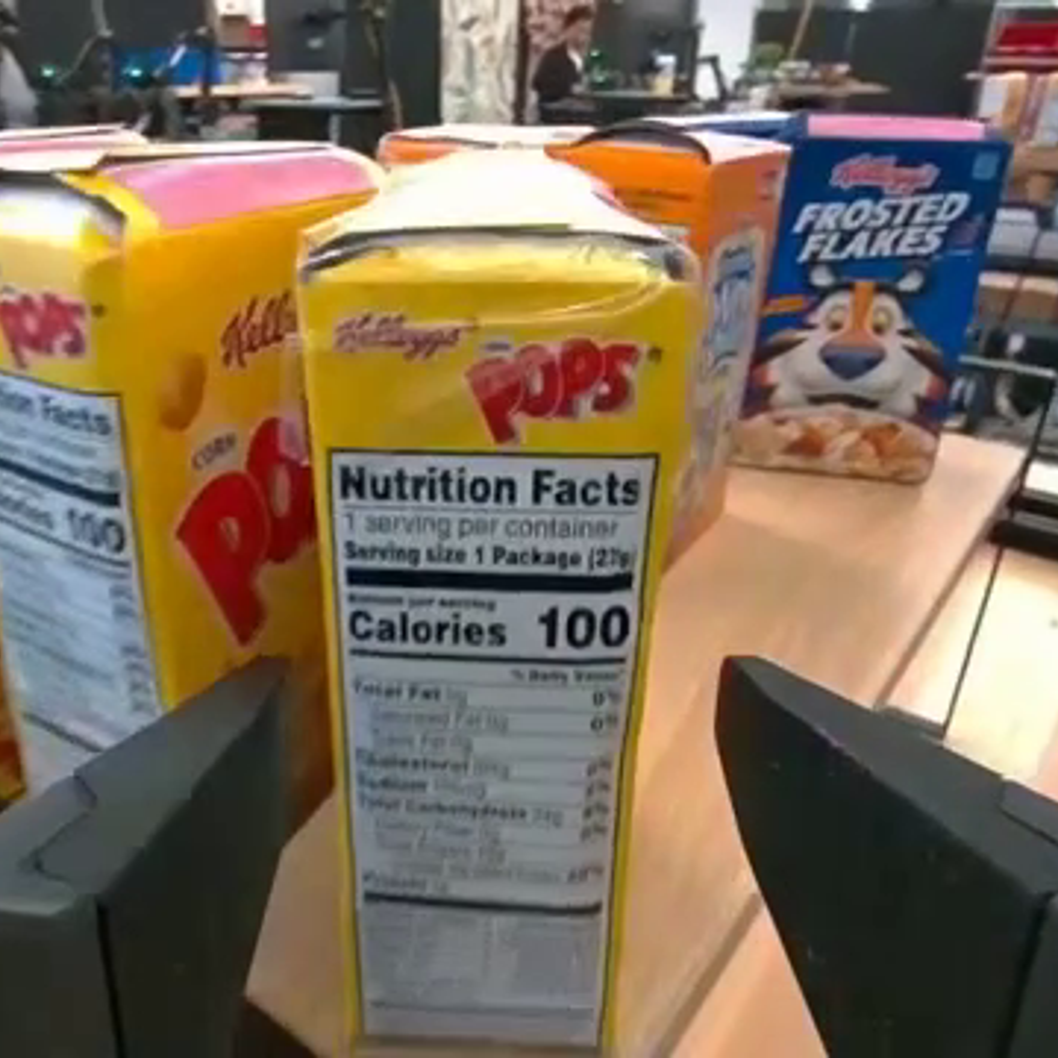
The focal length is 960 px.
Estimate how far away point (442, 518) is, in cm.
10.9
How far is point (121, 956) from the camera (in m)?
0.061
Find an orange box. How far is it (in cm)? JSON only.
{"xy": [697, 180], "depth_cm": 23.0}
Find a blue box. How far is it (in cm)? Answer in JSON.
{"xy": [891, 177], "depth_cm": 31.7}
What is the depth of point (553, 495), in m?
0.107
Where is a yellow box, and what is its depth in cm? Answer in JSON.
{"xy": [495, 295], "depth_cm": 9.9}
